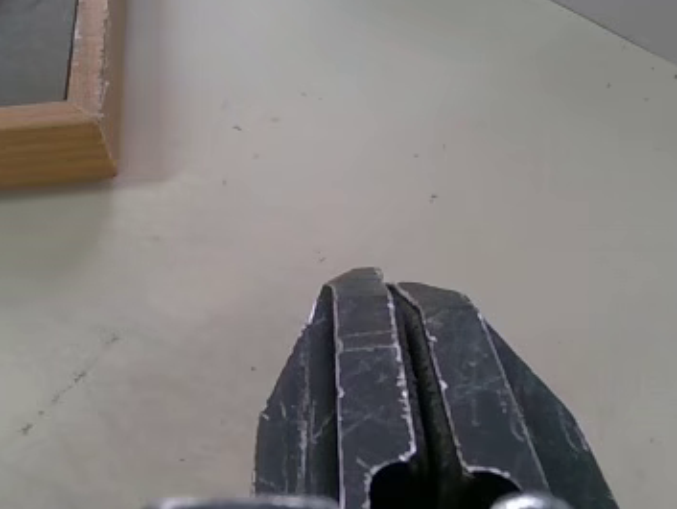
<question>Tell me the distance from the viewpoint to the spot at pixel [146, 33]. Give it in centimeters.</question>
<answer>~21.2 centimeters.</answer>
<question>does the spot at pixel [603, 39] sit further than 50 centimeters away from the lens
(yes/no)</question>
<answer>No.</answer>
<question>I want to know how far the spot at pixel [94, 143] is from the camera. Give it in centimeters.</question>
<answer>~17.2 centimeters.</answer>
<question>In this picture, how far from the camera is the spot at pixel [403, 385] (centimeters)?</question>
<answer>~7.1 centimeters.</answer>
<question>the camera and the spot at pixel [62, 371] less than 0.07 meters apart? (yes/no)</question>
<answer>No.</answer>
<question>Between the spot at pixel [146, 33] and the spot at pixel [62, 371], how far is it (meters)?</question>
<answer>~0.106 meters.</answer>
